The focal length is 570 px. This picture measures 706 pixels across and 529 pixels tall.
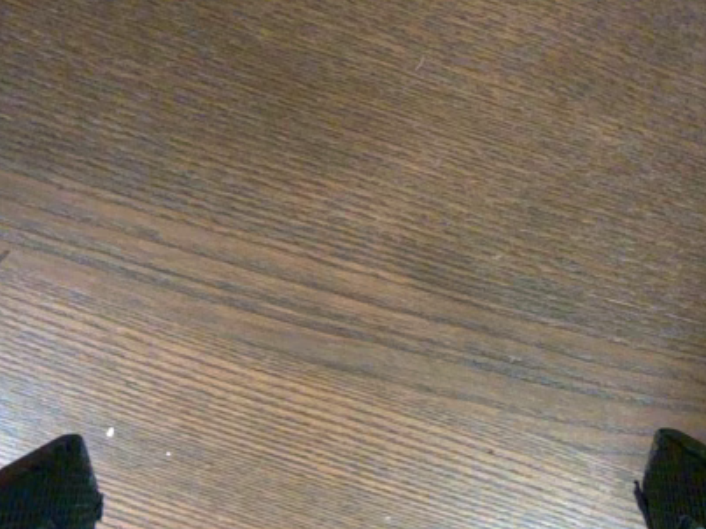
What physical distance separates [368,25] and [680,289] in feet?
0.400

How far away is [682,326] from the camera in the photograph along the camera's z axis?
16.7 cm

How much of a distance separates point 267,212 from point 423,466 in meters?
0.088

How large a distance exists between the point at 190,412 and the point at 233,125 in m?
0.084

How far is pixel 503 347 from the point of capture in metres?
0.167

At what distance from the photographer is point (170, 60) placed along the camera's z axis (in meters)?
0.166

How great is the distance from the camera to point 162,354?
167 millimetres

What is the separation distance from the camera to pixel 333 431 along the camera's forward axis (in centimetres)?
16.7

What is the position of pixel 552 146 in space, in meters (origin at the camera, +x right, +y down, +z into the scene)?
(0.059, -0.035, 0.166)

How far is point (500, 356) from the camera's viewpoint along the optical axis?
0.167m

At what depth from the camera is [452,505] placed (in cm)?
16.8

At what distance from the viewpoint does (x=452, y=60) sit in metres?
0.166

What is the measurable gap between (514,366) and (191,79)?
12.6cm

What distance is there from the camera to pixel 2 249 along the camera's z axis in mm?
166

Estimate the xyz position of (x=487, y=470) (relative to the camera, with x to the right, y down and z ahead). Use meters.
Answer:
(0.040, 0.061, 0.168)

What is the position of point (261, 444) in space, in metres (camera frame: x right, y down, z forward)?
(-0.026, 0.052, 0.167)

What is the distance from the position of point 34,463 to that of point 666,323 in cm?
16.4

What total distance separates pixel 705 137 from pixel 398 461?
0.440 feet
